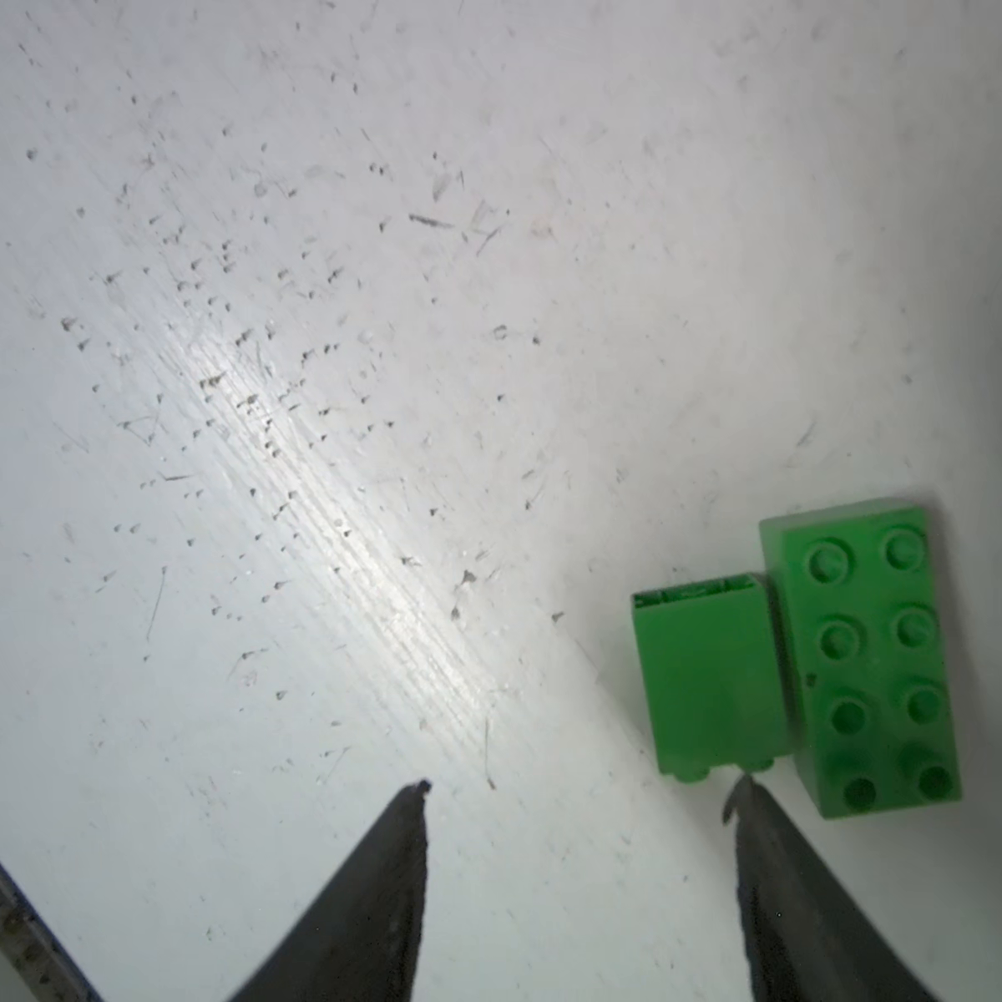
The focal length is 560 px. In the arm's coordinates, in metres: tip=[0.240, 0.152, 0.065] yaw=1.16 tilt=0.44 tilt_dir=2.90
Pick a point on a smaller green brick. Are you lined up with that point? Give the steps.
Smaller green brick: at (705, 628)
Spot straight below the gripper: (594, 687)
Offset right in the picture ≈ 0.027 m
Offset up in the picture ≈ 0.020 m
Picture right, in the arm's axes = (cos(yaw), sin(yaw)) = (cos(1.16), sin(1.16)) = (0.399, 0.917)
Picture up, in the arm's axes = (-sin(yaw), cos(yaw)) = (-0.917, 0.399)
Move = offset right × picture right + offset up × picture up = 0.027 × (0.399, 0.917) + 0.020 × (-0.917, 0.399) = (-0.008, 0.033) m
New position = tip + move = (0.240, 0.152) + (-0.008, 0.033) = (0.232, 0.185) m
Length of the move = √((-0.008)² + 0.033²) = 0.034 m
Lined up (within 0.02 m)? 0.034 ≥ 0.02, so no
